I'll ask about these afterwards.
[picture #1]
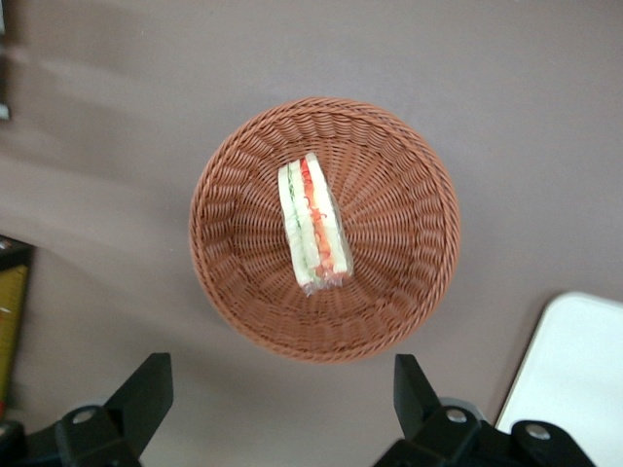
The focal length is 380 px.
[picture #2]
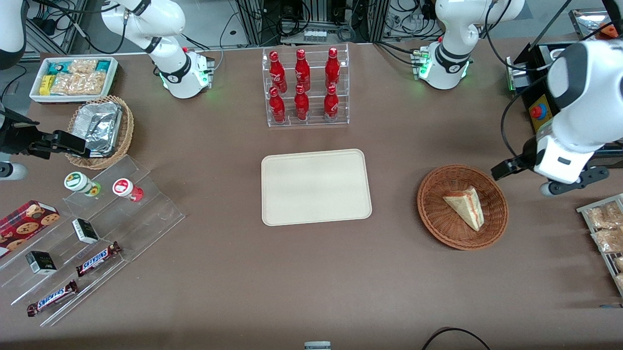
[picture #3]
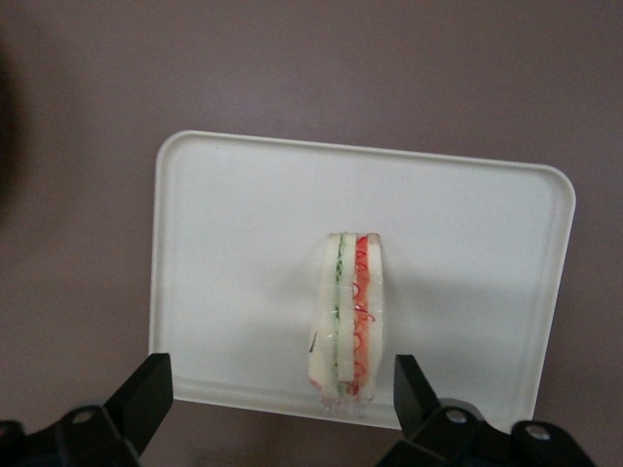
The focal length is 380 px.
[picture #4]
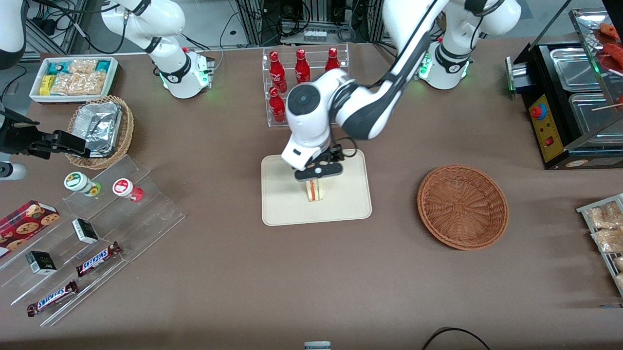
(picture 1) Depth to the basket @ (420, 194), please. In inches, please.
16.6

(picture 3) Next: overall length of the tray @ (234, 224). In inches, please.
15.3

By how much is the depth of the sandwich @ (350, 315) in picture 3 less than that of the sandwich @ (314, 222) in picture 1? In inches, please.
2.2

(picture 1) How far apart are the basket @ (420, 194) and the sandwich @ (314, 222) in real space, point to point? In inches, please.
5.5

